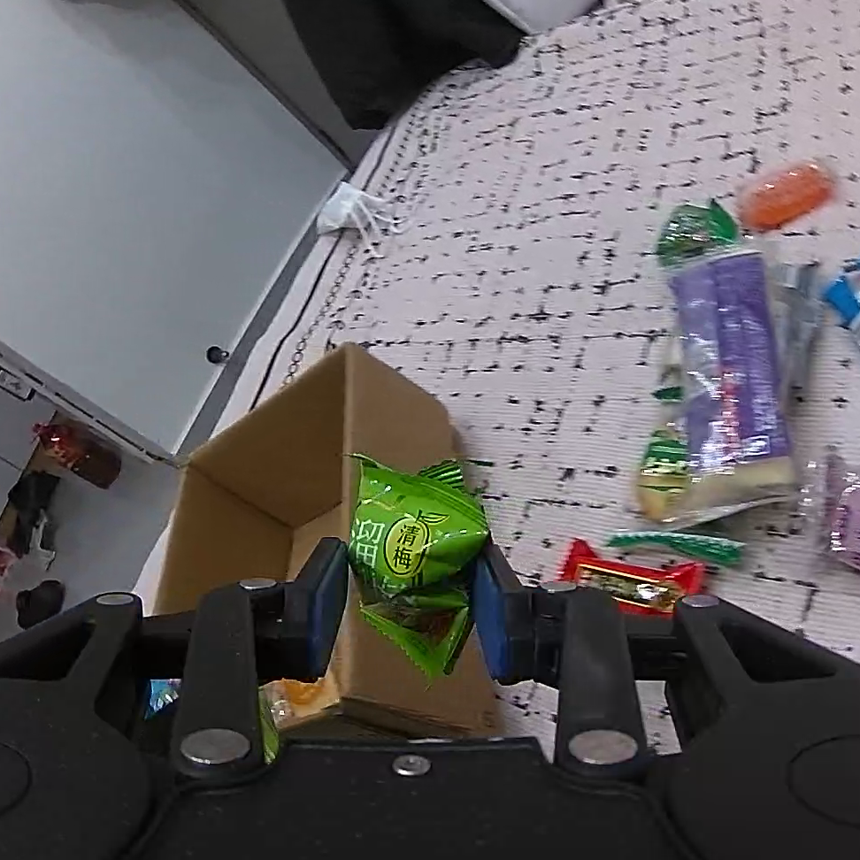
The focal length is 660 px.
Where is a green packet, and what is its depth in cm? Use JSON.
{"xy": [418, 526], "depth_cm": 13.0}
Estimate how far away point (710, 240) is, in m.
0.289
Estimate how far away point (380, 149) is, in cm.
68.0
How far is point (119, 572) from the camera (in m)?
1.546
